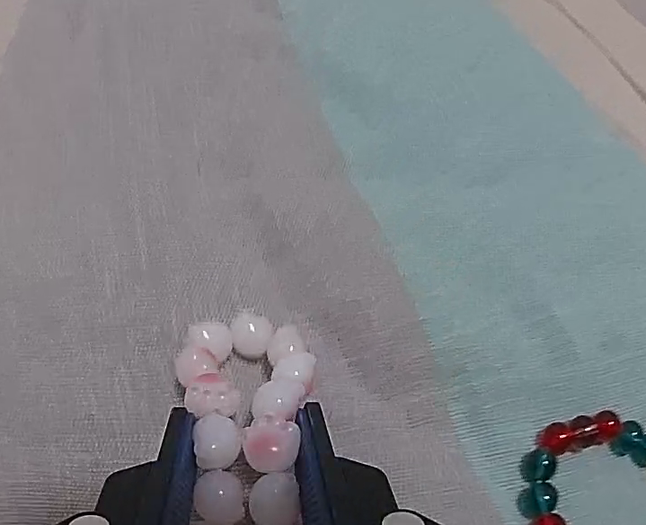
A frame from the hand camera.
Estimate the distance that separates the striped sheet near (339, 66) and the point at (550, 166).
Options: 105mm | 25mm | 51mm
=> 105mm
closest to cam between the point at (643, 249) and the striped sheet near (339, 66)?
Options: the point at (643, 249) | the striped sheet near (339, 66)
=> the point at (643, 249)
Depth estimate for the point at (161, 281), please.
Options: 165mm | 80mm | 341mm
=> 165mm
Is the point at (550, 166) more in the foreground than the point at (505, 424)?
Options: No | Yes
=> No
Work out how much farther the point at (491, 112) lies from the camera than the point at (602, 295) does.
Options: 102mm | 317mm | 58mm | 180mm
=> 58mm
